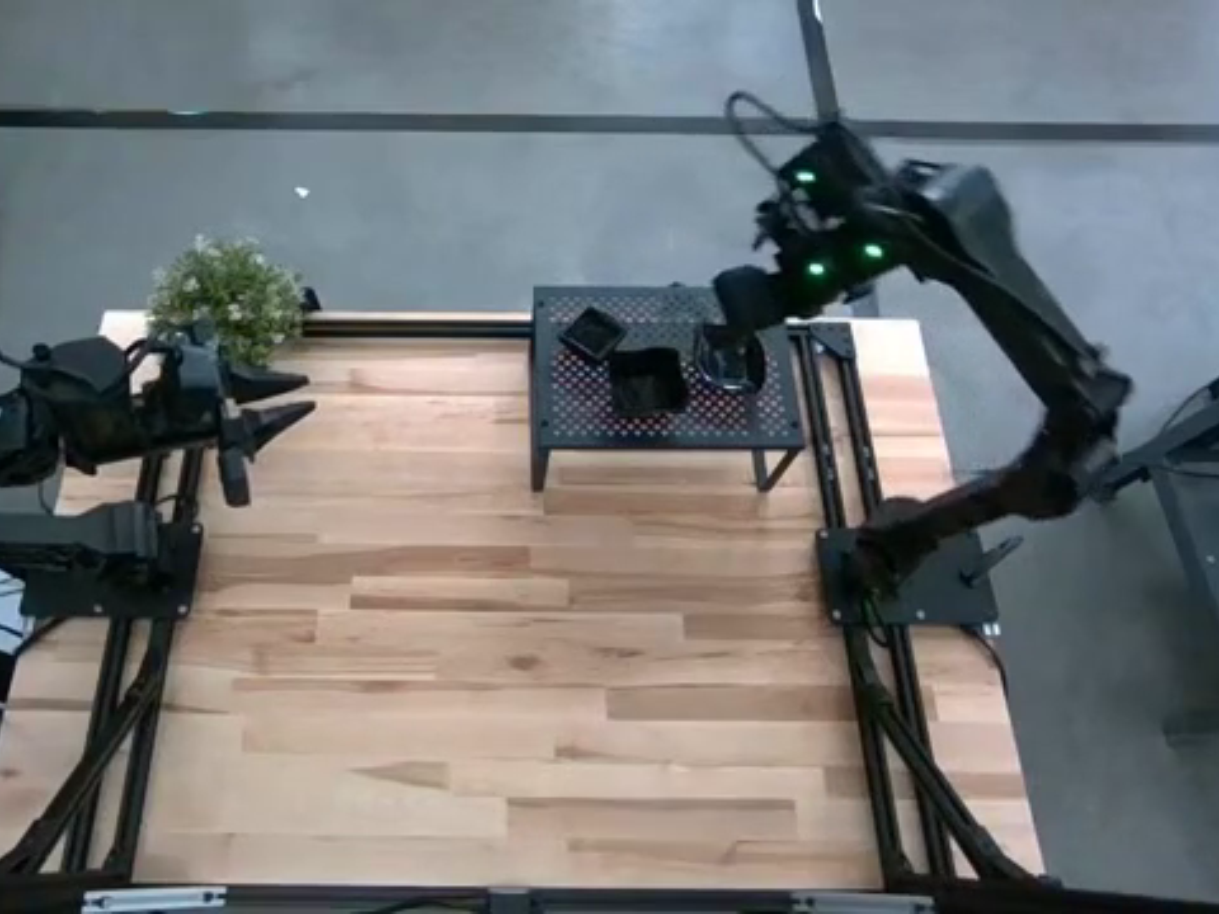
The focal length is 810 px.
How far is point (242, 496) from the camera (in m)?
0.709
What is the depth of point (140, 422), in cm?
69.8
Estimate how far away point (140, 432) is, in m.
0.700
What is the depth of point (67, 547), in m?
0.878
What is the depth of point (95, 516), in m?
0.906
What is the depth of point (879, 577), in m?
0.938
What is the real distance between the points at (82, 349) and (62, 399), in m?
0.045
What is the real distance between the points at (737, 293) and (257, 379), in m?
0.448
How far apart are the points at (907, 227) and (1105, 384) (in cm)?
19.6
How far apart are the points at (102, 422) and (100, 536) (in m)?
0.281
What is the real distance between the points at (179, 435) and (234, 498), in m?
0.076
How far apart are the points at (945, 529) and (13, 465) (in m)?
0.881
